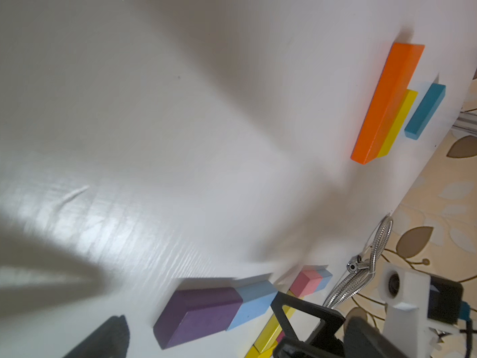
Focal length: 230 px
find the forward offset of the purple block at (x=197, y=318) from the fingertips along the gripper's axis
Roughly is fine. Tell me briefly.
3 cm or so.

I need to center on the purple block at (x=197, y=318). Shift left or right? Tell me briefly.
Should be left.

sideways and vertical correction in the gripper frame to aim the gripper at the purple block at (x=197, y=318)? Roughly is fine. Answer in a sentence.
Move 2 cm left and 3 cm down.

